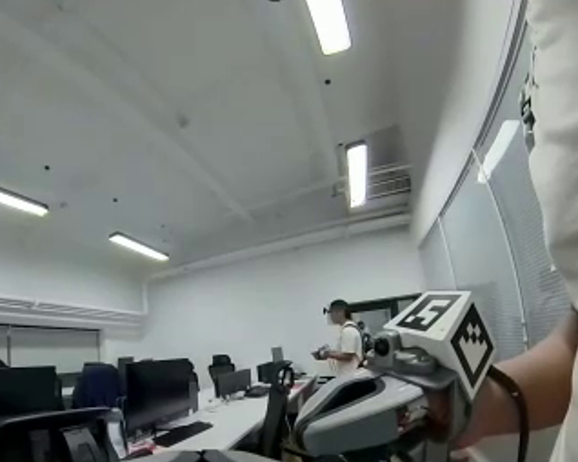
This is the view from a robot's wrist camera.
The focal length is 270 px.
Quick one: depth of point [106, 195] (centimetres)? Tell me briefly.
The estimated depth of point [106, 195] from the camera is 343.8 cm.
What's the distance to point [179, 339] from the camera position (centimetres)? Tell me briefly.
Looking through the camera, point [179, 339] is about 477.7 cm away.
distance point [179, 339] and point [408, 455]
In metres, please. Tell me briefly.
The distance from point [179, 339] to point [408, 455] is 5.449 m.
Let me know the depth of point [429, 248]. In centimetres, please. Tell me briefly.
In this image, the depth of point [429, 248] is roughly 374.2 cm.
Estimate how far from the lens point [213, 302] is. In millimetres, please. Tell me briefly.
In camera coordinates, point [213, 302] has a depth of 4938 mm.
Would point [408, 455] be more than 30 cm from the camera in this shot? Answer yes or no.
No.
